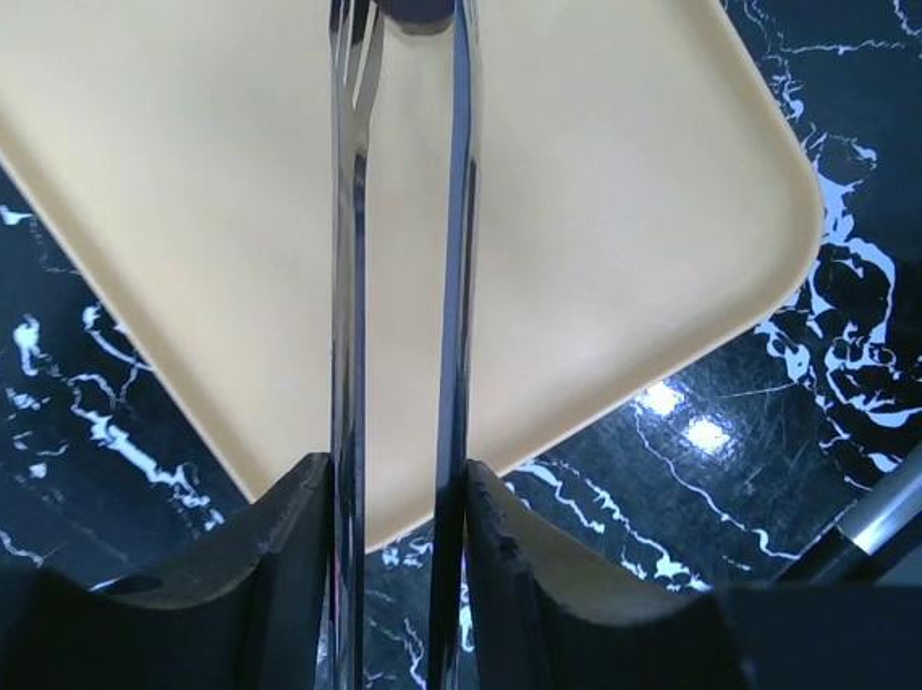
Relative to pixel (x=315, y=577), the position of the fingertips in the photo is higher.
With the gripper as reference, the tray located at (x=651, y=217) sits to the right.
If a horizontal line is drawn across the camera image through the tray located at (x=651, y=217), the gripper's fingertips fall below it.
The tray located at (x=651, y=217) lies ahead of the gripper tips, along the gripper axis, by 0.101 meters.
